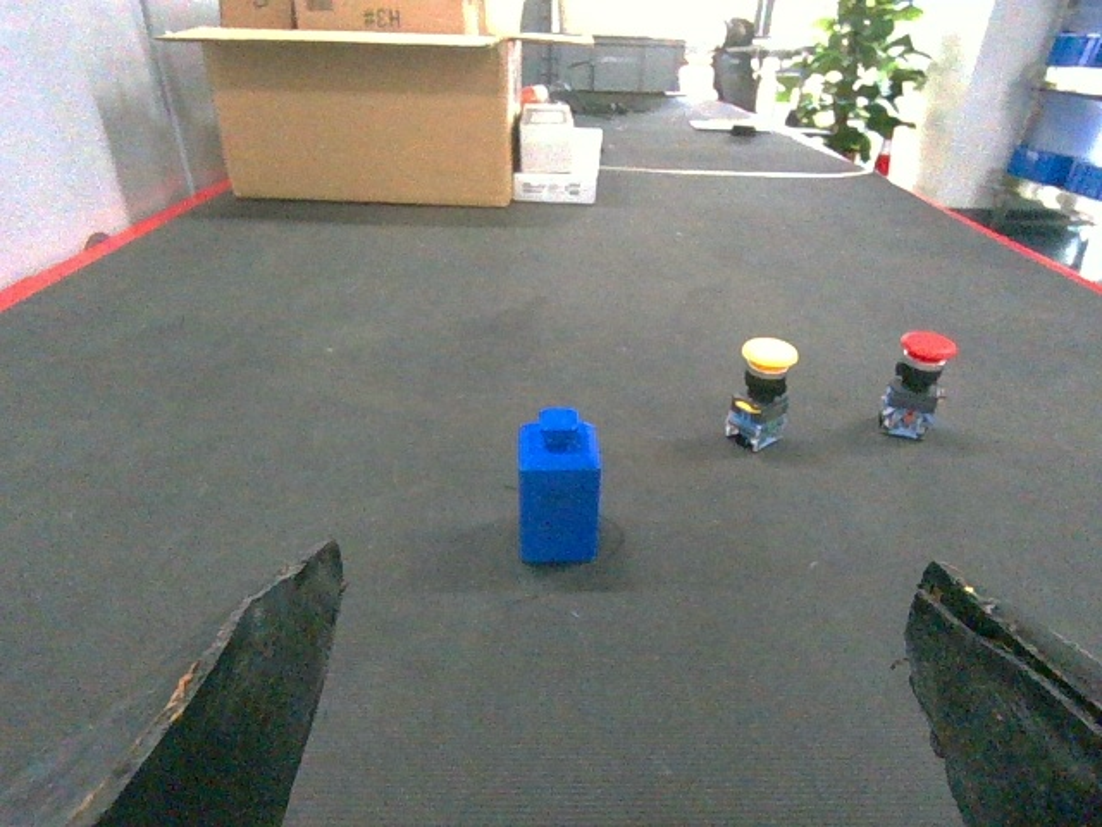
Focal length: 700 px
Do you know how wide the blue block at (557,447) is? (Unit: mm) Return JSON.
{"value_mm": 45}

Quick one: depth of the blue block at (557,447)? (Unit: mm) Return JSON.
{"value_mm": 392}

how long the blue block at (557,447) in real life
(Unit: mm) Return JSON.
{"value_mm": 93}

